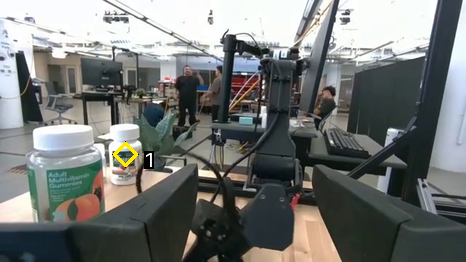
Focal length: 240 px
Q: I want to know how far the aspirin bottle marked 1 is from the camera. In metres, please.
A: 0.373
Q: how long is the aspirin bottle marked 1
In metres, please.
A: 0.099
